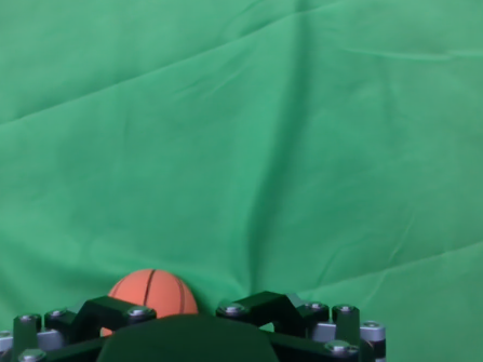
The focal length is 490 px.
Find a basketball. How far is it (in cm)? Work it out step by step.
Pixel: (153, 290)
Opposite edges: (124, 277), (197, 310)
Span in pixels = √((197 − 124)² + (310 − 277)²) = 80 px
True span ≈ 5.0 cm
Distance from the camera = focal length × true span / span in pixels = 490 × 5.0 / 80 = 30.6 cm
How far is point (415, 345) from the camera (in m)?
0.319
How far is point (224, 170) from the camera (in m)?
0.335
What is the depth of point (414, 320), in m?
0.319
